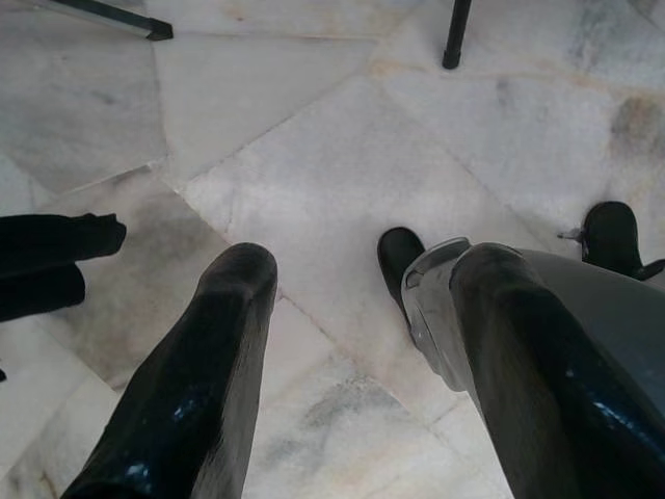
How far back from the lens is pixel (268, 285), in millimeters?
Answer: around 92 millimeters
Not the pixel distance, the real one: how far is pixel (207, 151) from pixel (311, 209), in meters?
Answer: around 0.171 meters
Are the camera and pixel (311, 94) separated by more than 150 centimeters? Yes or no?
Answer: no
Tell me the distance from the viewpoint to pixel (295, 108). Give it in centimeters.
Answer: around 60.2 centimeters
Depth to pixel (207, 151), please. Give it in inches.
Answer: around 23.6 inches
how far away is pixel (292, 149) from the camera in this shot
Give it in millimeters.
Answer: around 601 millimeters
